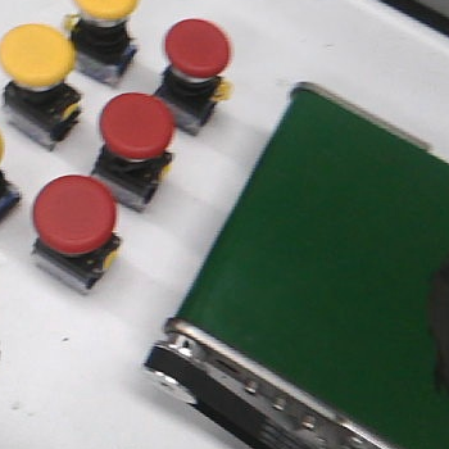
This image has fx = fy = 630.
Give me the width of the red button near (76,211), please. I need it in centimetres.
about 3.7 cm

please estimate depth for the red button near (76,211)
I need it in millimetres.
about 288 mm

